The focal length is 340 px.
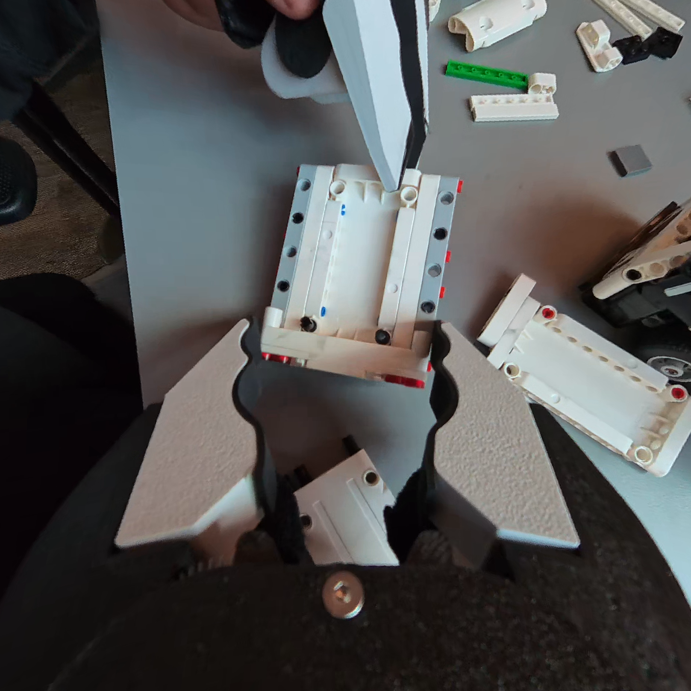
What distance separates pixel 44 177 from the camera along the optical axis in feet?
3.445

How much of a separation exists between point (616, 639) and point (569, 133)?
24.2 cm

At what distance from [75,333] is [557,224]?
345mm

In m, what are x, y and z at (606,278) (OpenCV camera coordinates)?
(0.112, -0.028, 0.148)

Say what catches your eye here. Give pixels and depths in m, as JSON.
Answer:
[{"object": "grey tile", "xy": [628, 162], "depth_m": 0.192}, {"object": "white pinned panel", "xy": [583, 378], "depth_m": 0.159}]

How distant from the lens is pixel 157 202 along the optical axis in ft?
0.605

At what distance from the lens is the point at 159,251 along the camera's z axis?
17.7 centimetres

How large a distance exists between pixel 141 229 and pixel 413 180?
138 millimetres

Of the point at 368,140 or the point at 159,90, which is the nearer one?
the point at 368,140

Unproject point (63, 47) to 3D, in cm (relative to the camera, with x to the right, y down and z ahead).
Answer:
(-15.4, -16.2, 19.5)

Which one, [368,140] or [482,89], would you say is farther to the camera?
[482,89]

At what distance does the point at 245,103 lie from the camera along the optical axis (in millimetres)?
203

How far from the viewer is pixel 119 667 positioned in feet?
0.137

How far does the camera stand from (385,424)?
15.6cm

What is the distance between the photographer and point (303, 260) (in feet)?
0.517

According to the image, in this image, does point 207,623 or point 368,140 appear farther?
point 368,140

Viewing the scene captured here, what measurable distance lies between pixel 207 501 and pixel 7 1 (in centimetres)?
25.5

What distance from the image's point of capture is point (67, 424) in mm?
191
